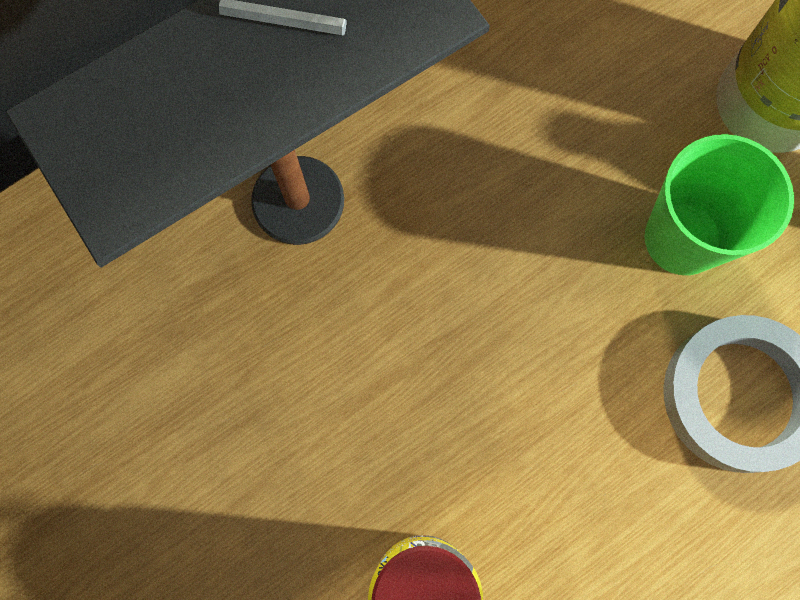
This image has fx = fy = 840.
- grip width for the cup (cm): 10
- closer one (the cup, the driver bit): driver bit
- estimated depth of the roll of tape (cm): 58
